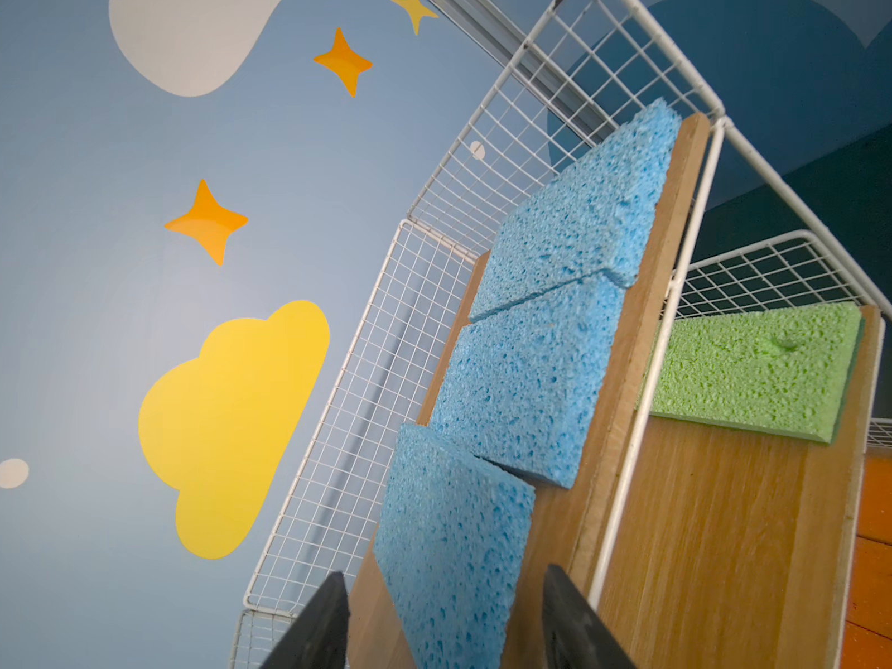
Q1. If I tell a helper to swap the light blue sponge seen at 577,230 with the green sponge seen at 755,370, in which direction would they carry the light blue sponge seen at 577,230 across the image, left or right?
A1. Right

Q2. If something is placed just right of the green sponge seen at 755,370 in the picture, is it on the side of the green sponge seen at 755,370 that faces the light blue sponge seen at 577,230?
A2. No

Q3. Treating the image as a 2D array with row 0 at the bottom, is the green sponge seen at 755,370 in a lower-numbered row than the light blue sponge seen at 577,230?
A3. Yes

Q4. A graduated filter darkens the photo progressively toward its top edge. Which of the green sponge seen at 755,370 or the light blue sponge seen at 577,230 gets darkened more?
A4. The light blue sponge

